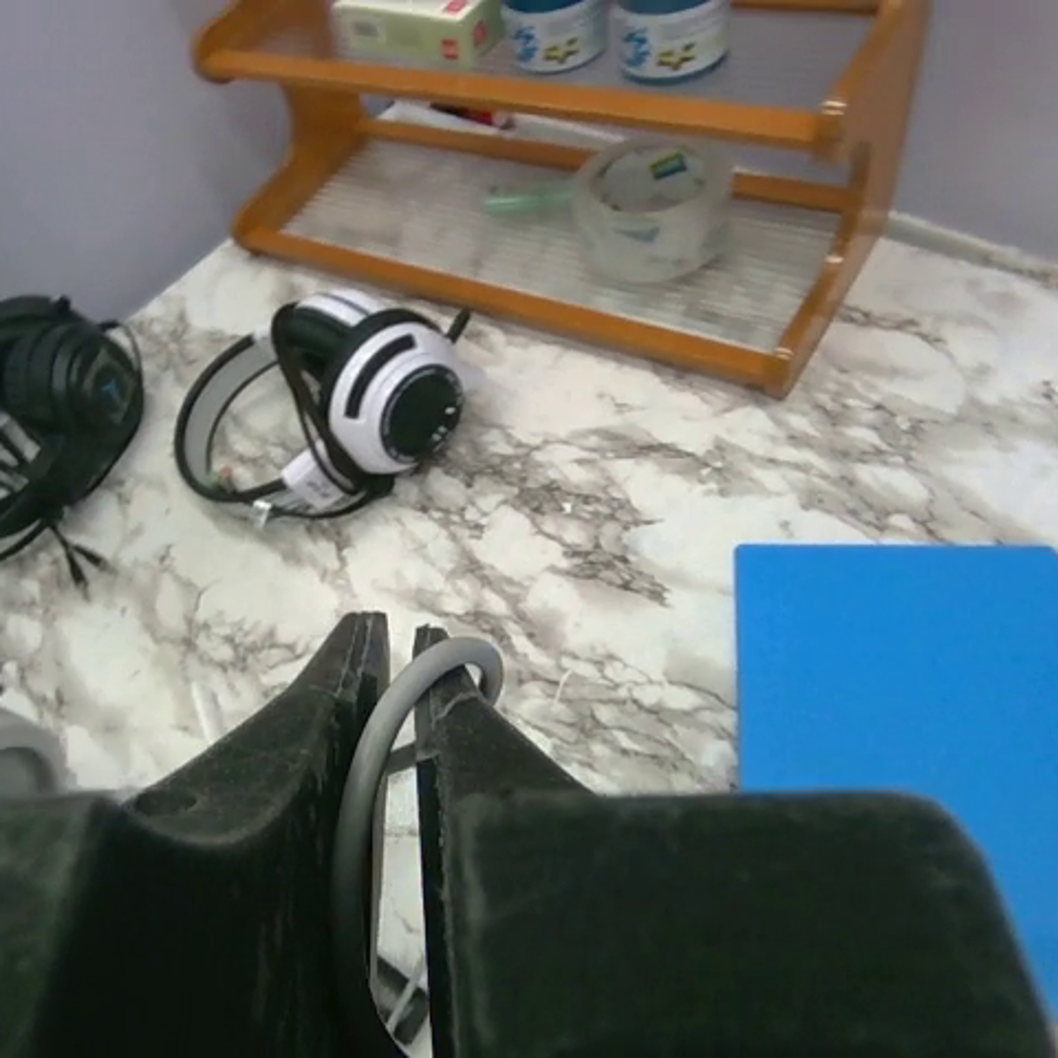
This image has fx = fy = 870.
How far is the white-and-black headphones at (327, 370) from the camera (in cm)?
56.4
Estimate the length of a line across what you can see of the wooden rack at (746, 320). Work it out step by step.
Real size ≈ 50.9 cm
Edge pixels: (252, 198), (891, 198)
Size in pixels = 891 - 252 = 639 px
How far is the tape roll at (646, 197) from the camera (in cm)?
59.5
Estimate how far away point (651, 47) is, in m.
0.484
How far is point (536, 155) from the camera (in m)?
0.732
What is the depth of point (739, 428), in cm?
54.2
